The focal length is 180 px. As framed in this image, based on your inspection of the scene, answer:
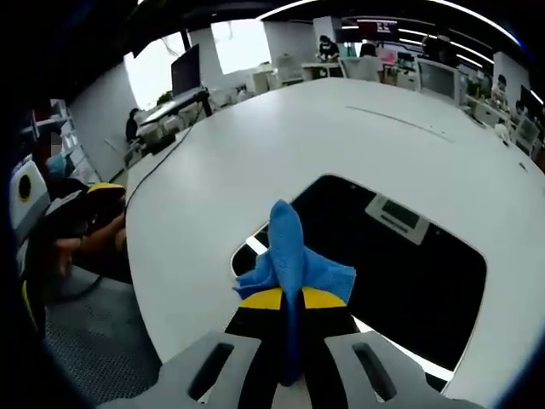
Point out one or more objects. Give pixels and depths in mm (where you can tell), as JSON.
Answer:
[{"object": "dark rectangular mirror", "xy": [410, 272]}, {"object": "person", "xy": [104, 239]}, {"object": "white table", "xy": [255, 145], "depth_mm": 318}, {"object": "blue cleaning cloth", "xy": [294, 256], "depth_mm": 112}]

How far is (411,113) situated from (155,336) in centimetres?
67.8

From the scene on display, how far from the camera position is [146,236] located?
0.676ft

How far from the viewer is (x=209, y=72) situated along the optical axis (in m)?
3.467

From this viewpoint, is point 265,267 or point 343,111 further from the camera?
point 343,111

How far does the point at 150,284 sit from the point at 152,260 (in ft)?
0.111

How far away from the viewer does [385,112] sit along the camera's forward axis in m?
0.367

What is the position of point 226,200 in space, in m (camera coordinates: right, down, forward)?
(-0.072, -0.010, 0.223)

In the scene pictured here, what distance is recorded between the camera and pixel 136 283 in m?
0.154

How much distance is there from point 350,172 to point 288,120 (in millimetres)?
239

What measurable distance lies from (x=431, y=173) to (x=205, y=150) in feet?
1.389

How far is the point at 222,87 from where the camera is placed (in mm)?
3862

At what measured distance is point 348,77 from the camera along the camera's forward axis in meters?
1.512

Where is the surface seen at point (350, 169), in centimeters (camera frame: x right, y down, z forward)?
(8.9, -5.1, 22.3)

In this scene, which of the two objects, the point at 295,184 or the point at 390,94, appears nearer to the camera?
the point at 295,184

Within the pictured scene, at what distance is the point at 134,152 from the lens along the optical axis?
70.78 inches

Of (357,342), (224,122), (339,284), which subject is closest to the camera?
(357,342)

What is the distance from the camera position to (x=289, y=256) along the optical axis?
112mm
